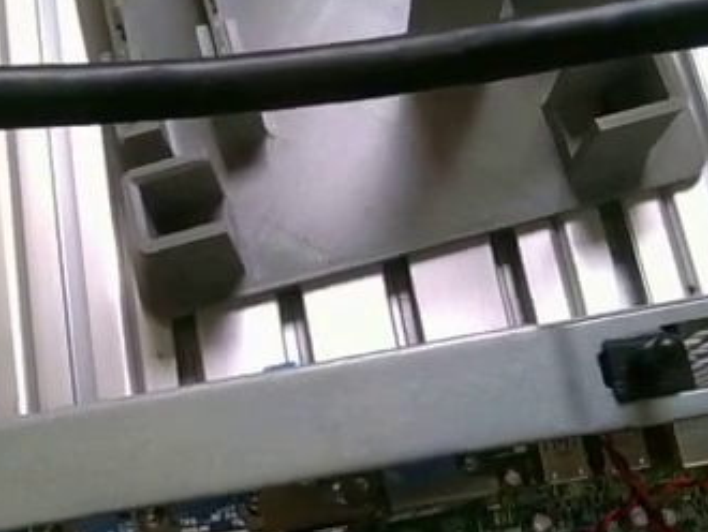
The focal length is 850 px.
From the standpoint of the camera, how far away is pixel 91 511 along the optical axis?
116mm

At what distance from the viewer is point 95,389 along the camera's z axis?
29.6cm

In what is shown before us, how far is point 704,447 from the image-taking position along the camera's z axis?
0.243 metres

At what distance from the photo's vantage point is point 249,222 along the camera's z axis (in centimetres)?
31.0

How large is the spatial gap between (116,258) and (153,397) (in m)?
0.203

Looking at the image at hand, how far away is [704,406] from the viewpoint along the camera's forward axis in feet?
0.407

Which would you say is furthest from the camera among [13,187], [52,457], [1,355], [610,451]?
[13,187]

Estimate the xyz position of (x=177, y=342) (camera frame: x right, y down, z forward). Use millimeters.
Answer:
(-65, 28, 304)

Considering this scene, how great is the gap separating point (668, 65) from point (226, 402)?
22.2 centimetres

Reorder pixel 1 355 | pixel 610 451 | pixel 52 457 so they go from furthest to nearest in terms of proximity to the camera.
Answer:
pixel 1 355
pixel 610 451
pixel 52 457

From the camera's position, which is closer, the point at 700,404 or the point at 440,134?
the point at 700,404

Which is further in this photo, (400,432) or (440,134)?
(440,134)

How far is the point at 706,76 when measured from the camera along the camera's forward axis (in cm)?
33.6

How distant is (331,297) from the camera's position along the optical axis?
1.007ft

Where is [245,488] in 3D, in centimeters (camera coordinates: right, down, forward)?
(-1.5, 3.2, 11.7)

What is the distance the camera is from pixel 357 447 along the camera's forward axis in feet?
0.391

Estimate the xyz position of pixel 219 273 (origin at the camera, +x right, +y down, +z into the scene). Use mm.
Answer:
(-47, 3, 294)

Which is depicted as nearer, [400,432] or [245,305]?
[400,432]

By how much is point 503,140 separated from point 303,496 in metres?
0.195

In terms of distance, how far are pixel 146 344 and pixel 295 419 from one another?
194 millimetres

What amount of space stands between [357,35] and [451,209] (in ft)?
0.271

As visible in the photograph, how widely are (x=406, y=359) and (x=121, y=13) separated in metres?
0.258

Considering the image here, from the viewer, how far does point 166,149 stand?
0.310 metres
